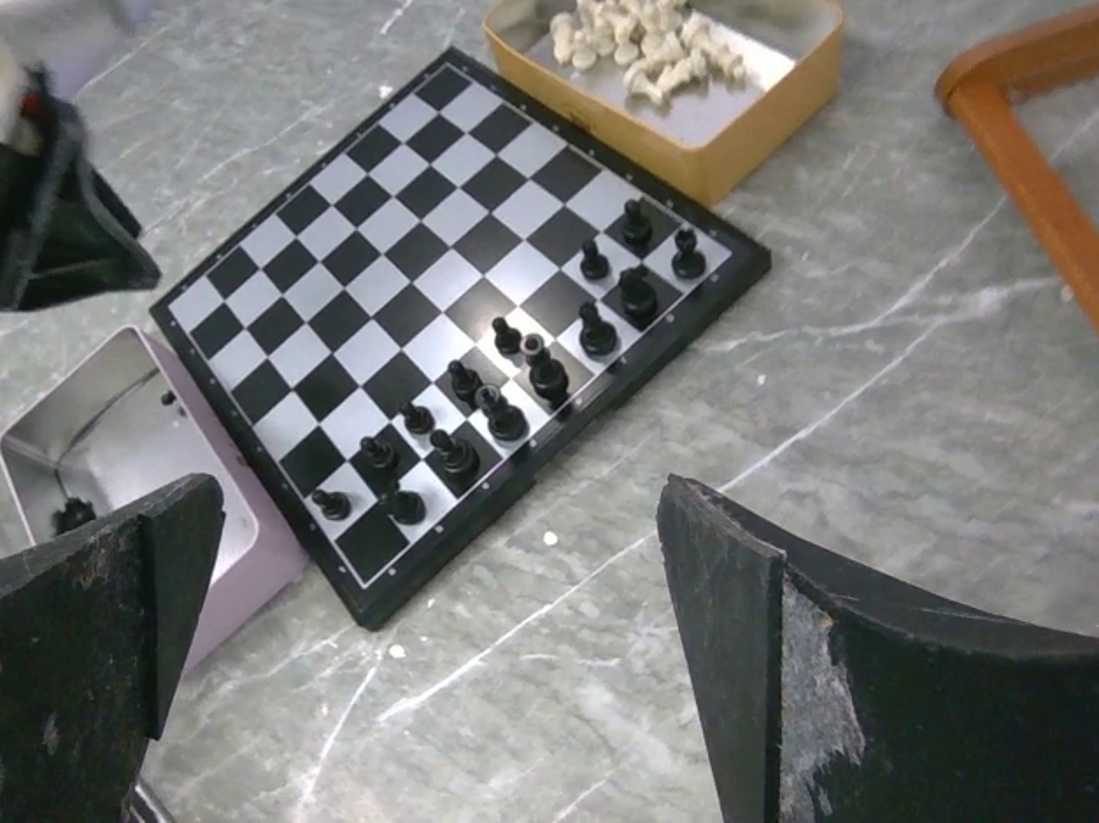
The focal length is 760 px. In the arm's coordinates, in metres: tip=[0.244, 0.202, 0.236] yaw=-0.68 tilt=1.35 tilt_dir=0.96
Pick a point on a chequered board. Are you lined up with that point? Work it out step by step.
Chequered board: pixel (419, 237)
Where the gripper would land, going straight down: (619, 658)
Offset right in the picture: about -0.097 m
Offset up in the picture: about 0.249 m
Picture right, in the arm's axes = (cos(yaw), sin(yaw)) = (cos(-0.68), sin(-0.68)) = (0.778, -0.629)
Picture up, in the arm's axes = (-sin(yaw), cos(yaw)) = (0.629, 0.778)
Move = offset right * picture right + offset up * picture up = -0.097 * (0.778, -0.629) + 0.249 * (0.629, 0.778) = (0.081, 0.255) m
New position = tip + move = (0.244, 0.202) + (0.081, 0.255) = (0.325, 0.457) m
Distance to move = sqrt(0.081^2 + 0.255^2) = 0.268 m
Lined up (within 0.02 m)? 0.268 >= 0.02, so no
